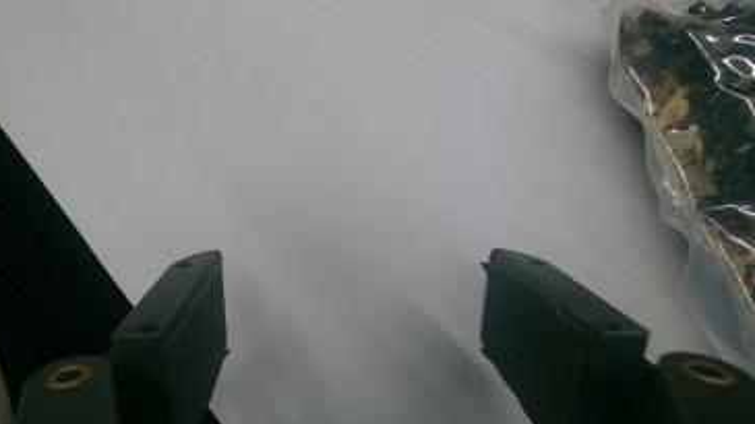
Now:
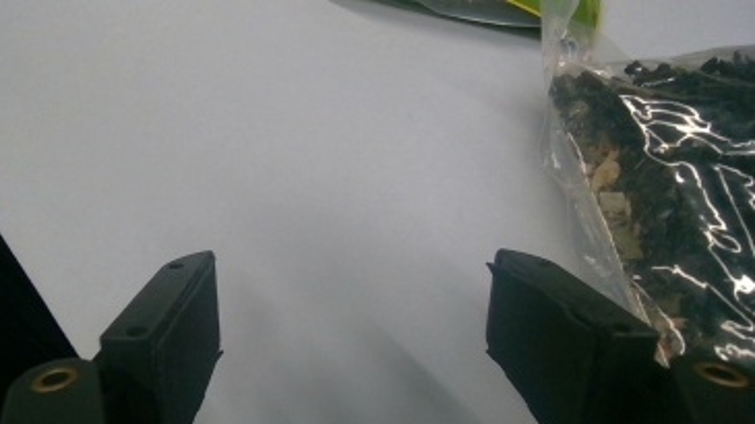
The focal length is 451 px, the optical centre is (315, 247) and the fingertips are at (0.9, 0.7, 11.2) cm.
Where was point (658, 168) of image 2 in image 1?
[735, 102]
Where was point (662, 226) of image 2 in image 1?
[740, 161]
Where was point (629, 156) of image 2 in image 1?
[702, 91]
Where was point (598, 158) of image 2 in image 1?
[664, 96]
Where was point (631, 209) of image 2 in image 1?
[703, 147]
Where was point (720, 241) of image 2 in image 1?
out of view
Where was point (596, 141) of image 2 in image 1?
[662, 80]
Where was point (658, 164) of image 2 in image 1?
[735, 98]
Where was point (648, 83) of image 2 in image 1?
[717, 20]
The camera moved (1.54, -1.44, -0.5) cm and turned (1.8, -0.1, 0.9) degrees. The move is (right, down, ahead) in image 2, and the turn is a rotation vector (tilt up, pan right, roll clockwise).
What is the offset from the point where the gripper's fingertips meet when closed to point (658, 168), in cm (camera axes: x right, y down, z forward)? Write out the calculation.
Same point in image 1: (735, 102)
Lens distortion: small
With the camera's turn undone = (735, 102) rotated by (-1.8, 0.1, -0.9) degrees = (730, 111)
Parallax in x = 730 − 658 = 72 px
Pixels from centre = 730 − 315 = 415 px
Depth = (focal length × move right − pixels from centre × move ahead) / parallax = (451 × 1.54 − 415 × (-0.5)) / 72 = (694.54 − (-207.5)) / 72 = 902.04 / 72 = 12.5 cm
Right of the camera = (x − centre x) × depth / focal length = (658 − 315) × 12.5 / 451 = 9.5 cm
Down from the camera = (y − centre y) × depth / focal length = (168 − 247) × 12.5 / 451 = -2.2 cm
From the fingertips = (right, down, depth) − fingertips = (9.5, -2.2, 12.5) − (0.9, 0.7, 11.2) = (8.6, -2.9, 1.3) cm
Between the fingers? no
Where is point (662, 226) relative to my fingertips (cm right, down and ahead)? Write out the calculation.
Same point in image 1: (740, 161)
Lens distortion: small
With the camera's turn undone = (740, 161) rotated by (-1.8, 0.1, -0.9) degrees = (738, 169)
Parallax in x = 738 − 662 = 76 px
Pixels from centre = 738 − 315 = 423 px
Depth = (focal length × move right − pixels from centre × move ahead) / parallax = (451 × 1.54 − 423 × (-0.5)) / 76 = (694.54 − (-211.5)) / 76 = 906.04 / 76 = 11.9 cm
Right of the camera ≈ 9.3 cm
Down from the camera ≈ -0.6 cm
From the fingertips = (right, down, depth) − fingertips = (9.3, -0.6, 11.9) − (0.9, 0.7, 11.2) = (8.4, -1.3, 0.7) cm
Between the fingers? no
